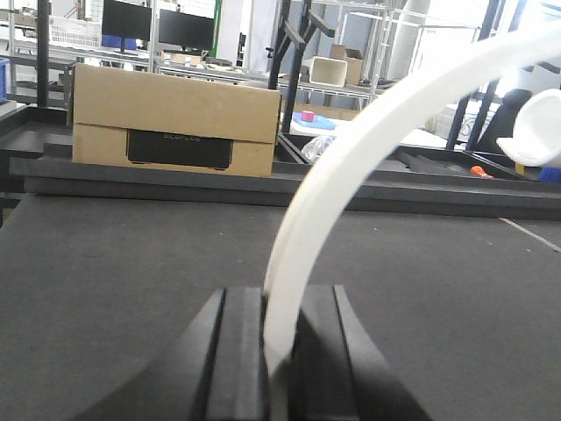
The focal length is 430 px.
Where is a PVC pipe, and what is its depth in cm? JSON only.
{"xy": [351, 148], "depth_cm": 8.9}
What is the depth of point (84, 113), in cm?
94.1
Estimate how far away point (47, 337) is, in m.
0.562
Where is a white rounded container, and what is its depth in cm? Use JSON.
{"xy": [543, 128], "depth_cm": 200.9}
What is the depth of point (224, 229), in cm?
93.8
